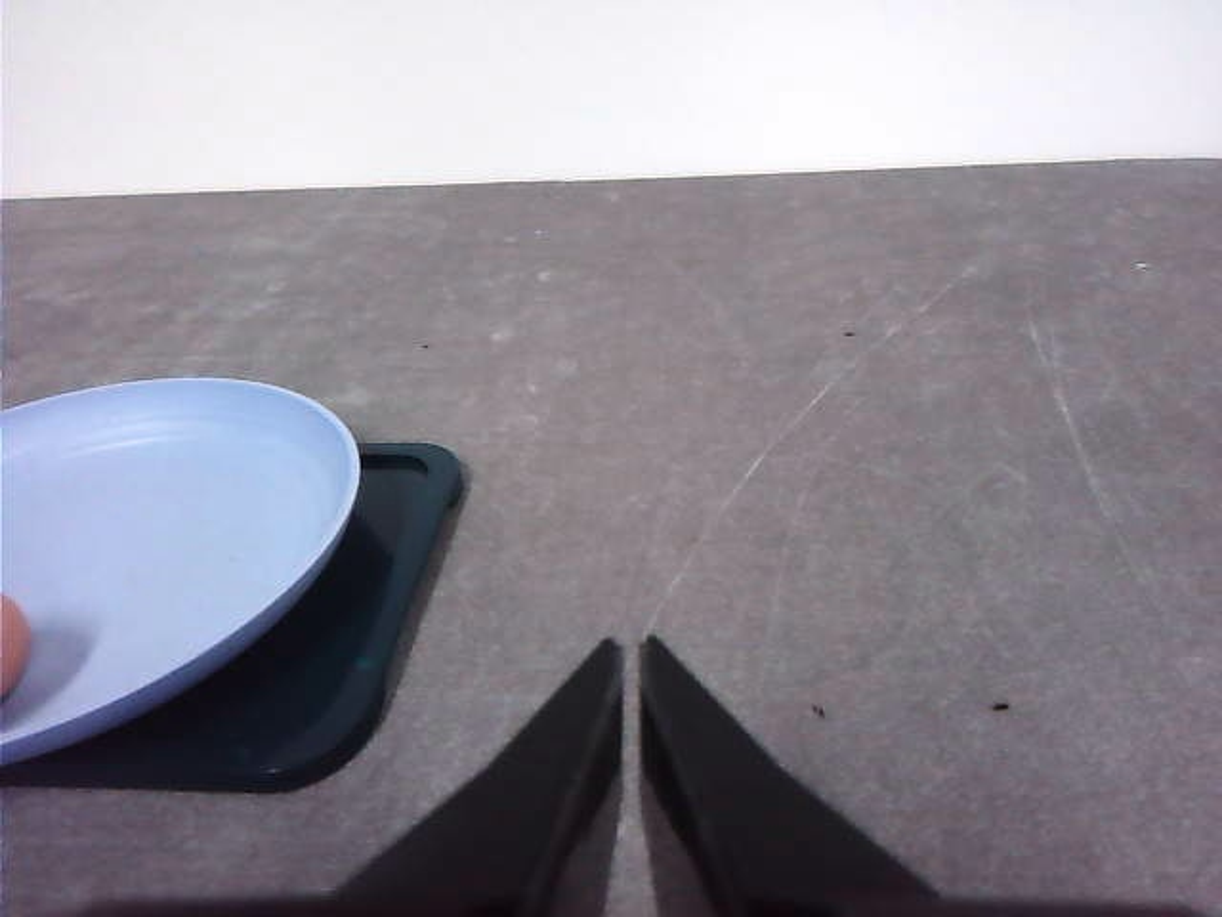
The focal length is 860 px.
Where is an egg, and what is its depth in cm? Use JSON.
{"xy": [10, 652], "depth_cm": 25.0}
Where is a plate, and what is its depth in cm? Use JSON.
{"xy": [172, 516], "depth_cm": 32.9}
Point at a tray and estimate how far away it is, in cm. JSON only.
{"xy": [373, 593], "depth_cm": 29.6}
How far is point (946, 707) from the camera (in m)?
0.254
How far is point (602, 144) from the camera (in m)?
0.668
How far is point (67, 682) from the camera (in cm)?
26.4
